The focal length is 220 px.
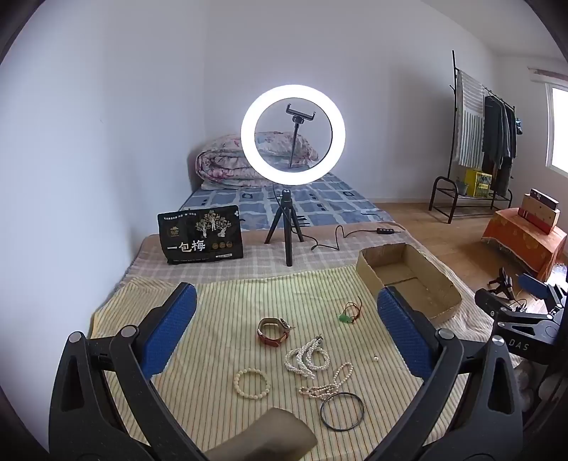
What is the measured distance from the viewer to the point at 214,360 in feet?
1.008

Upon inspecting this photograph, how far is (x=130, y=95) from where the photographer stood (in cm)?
47.3

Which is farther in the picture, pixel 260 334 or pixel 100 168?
pixel 100 168

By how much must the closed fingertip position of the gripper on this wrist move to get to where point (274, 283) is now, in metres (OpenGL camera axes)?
(-0.024, -0.106, -0.375)

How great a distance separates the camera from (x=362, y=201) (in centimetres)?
111.2

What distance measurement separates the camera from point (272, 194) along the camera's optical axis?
1.186m

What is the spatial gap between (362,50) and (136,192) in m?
1.953

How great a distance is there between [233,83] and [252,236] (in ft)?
4.419

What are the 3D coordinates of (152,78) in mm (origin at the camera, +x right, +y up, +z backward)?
(-510, 562, -589)

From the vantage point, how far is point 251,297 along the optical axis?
18.10 inches

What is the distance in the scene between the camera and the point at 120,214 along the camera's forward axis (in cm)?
50.2

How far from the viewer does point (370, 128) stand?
5.475ft

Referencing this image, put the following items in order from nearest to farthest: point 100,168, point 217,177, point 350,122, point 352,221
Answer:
point 100,168
point 352,221
point 217,177
point 350,122

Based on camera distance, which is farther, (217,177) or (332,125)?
(217,177)

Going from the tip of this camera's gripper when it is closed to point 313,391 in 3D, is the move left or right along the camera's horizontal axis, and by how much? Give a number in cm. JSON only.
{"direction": "right", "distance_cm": 4.5}

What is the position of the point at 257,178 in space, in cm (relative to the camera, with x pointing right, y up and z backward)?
(-16.2, 27.2, -127.3)

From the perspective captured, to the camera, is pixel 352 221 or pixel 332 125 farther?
pixel 352 221

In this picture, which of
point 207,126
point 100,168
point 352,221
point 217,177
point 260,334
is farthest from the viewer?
point 207,126

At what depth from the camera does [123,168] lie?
0.505 meters

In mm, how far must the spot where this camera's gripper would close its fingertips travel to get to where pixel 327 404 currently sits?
267

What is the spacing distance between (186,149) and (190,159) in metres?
0.082

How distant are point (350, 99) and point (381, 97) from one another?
305 millimetres

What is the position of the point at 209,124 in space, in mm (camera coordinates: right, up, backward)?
(-589, 780, -1515)

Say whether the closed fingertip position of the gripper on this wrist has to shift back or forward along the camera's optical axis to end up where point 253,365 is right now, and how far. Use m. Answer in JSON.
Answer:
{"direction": "forward", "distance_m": 0.177}

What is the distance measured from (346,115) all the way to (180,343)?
1.840m

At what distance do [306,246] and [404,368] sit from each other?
45.0cm

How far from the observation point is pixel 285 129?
1618 mm
